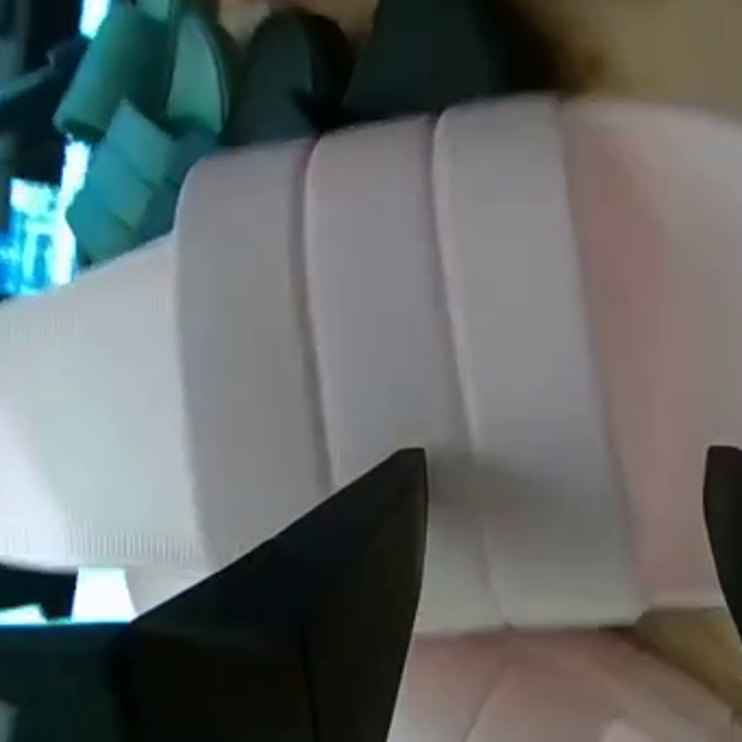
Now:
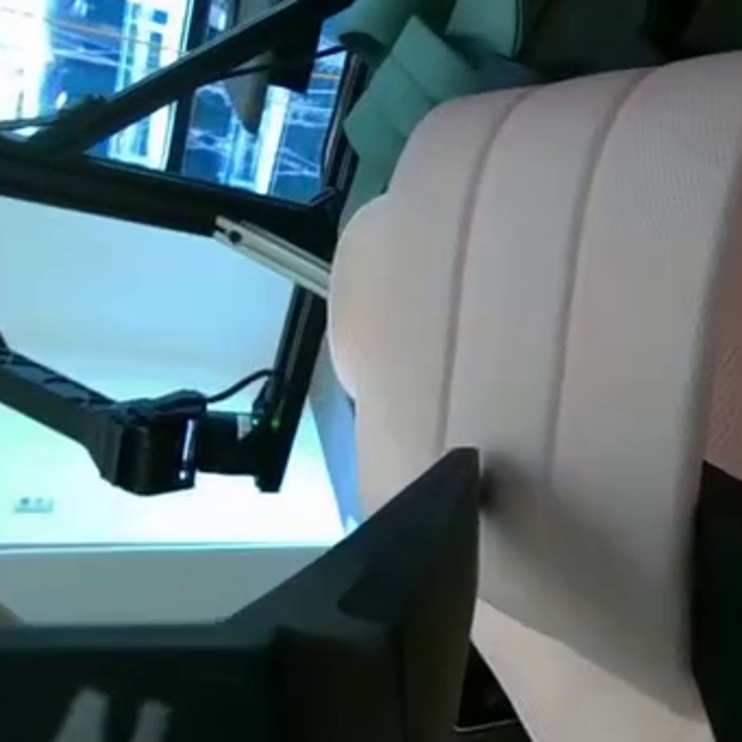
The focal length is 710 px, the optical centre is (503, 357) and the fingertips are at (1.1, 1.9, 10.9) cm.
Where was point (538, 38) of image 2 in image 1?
[238, 113]
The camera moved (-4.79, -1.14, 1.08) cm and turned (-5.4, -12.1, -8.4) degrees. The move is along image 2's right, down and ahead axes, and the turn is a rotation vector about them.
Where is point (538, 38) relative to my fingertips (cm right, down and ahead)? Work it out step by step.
Same point in image 1: (238, 113)
Lens distortion: small
Without the rotation = (238, 113) rotated by (5.4, 12.1, 8.4) degrees = (433, 24)
Parallax in x = 433 - 538 = -105 px
Pixels from centre = 433 - 503 = -70 px
Depth = (focal length × move right - pixels from centre × move ahead) / parallax = (710 × (-4.79) - (-70) × 1.08) / (-105) = (-3400.9 - (-75.6)) / (-105) = -3325.3 / (-105) = 31.7 cm
Right of the camera = (x - centre x) × depth / focal length = (538 - 503) × 31.7 / 710 = 1.6 cm
Down from the camera = (y - centre y) × depth / focal length = (38 - 357) × 31.7 / 710 = -14.2 cm
From the fingertips = (right, down, depth) - fingertips = (1.6, -14.2, 31.7) - (1.1, 1.9, 10.9) = (0.5, -16.1, 20.8) cm
Would the fingertips close on that exact spot? no
